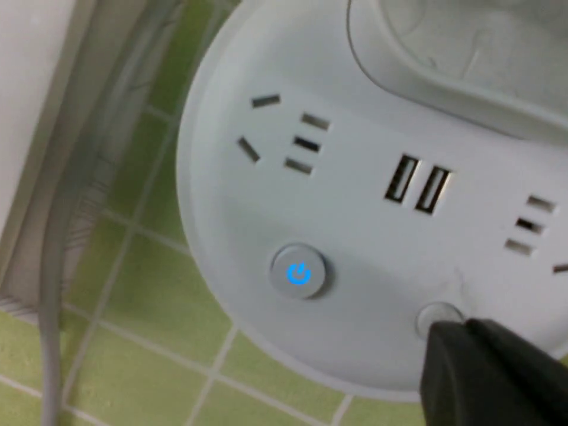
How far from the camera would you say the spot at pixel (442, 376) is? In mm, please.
91
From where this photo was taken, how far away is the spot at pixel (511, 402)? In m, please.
0.082
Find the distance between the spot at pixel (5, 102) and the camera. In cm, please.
13.8
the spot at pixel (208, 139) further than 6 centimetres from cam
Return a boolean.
True
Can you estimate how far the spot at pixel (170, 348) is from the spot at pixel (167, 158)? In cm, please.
6.9
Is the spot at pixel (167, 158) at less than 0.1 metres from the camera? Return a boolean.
False
